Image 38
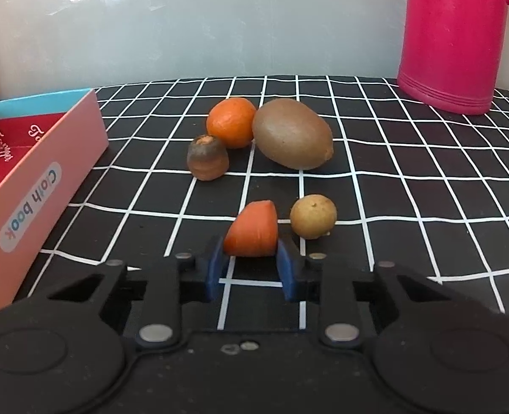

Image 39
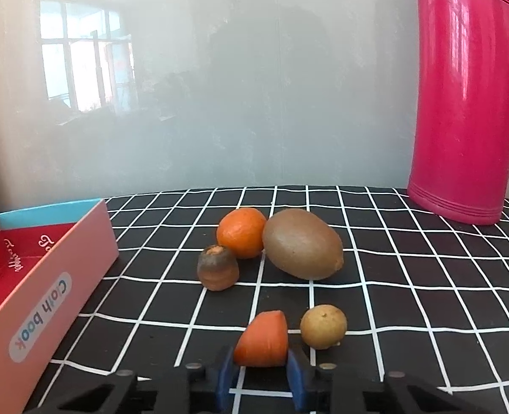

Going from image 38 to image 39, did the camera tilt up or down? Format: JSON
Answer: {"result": "up"}
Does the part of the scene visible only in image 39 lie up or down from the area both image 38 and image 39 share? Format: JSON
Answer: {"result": "up"}
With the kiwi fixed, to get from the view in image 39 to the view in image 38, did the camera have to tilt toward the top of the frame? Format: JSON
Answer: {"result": "no"}
